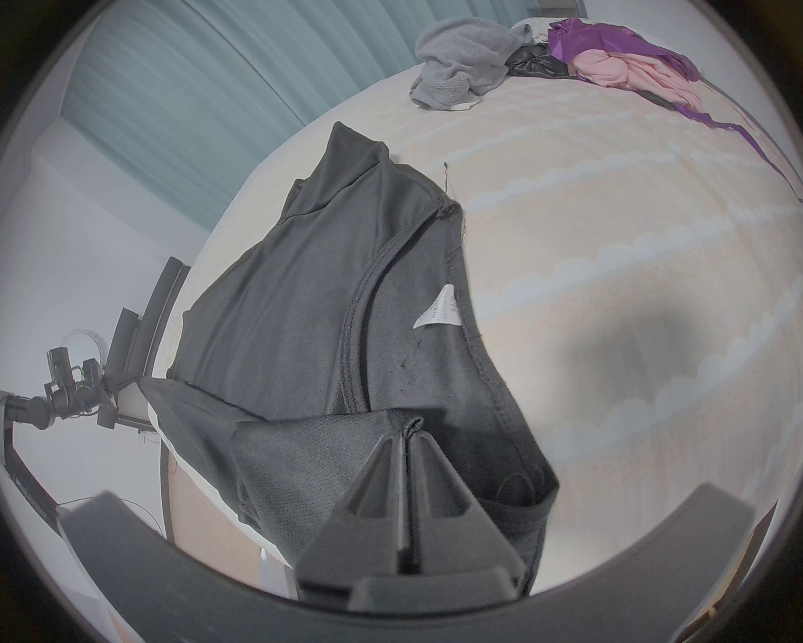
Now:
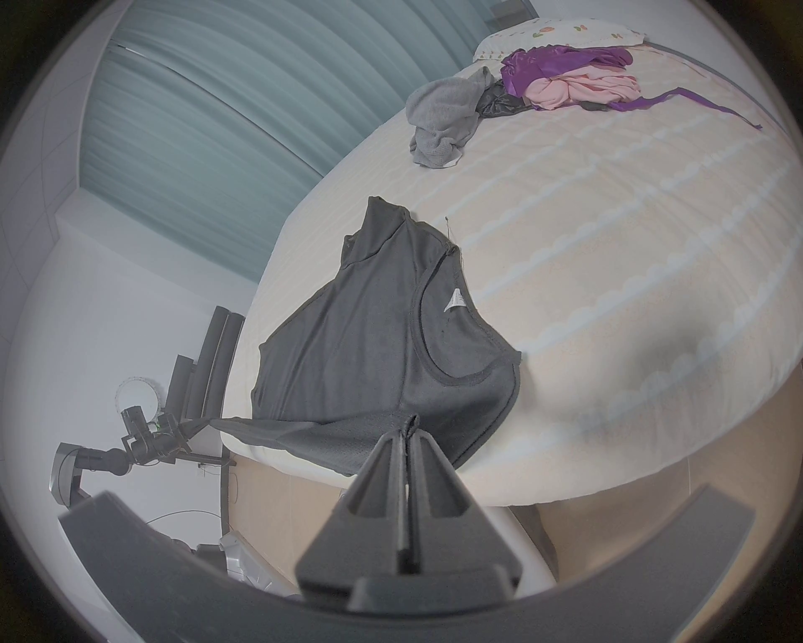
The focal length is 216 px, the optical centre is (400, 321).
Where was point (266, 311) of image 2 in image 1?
[203, 269]
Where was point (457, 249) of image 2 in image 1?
[458, 210]
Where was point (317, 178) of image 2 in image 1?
[301, 127]
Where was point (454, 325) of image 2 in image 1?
[428, 361]
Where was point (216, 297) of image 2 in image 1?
[172, 246]
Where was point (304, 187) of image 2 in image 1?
[286, 136]
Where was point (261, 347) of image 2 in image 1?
[185, 315]
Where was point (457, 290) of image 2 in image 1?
[448, 289]
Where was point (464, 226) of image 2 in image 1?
[475, 179]
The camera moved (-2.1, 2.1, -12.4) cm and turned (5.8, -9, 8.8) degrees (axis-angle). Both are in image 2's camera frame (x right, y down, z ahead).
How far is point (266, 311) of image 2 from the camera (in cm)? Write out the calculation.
Same point in image 1: (203, 269)
Lens distortion: too large to triangulate
Depth by eye: about 72.3 cm
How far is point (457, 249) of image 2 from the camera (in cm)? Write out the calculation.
Same point in image 1: (458, 210)
Lens distortion: too large to triangulate
Depth by eye: about 26.0 cm
